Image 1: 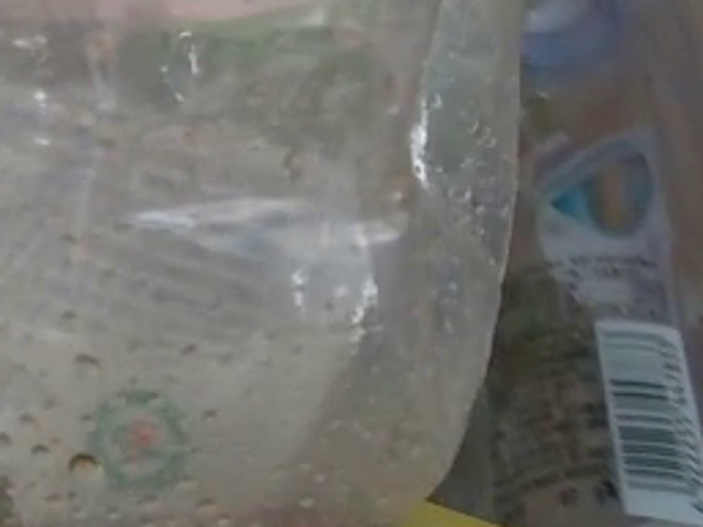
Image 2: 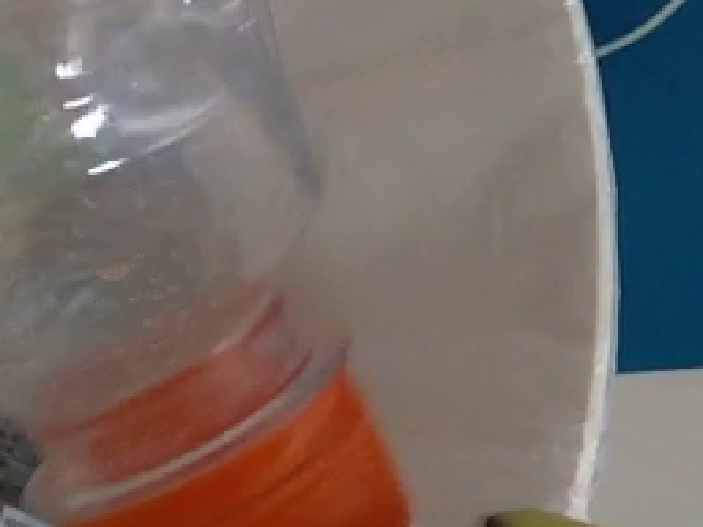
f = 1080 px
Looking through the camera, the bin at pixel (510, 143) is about 19.1 cm away.
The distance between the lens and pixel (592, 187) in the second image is 17.3 cm.
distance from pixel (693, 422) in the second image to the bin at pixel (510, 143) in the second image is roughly 8.8 cm
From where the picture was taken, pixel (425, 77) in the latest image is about 20.9 cm away.
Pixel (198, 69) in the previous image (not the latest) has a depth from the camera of 5.7 cm.
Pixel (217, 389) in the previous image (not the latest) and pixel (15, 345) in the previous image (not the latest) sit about 1.1 cm from each other.
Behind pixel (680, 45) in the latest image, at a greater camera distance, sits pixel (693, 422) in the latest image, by 4.5 cm.
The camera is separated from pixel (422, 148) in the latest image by 21.3 cm.
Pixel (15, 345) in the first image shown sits 5.5 cm from the camera.
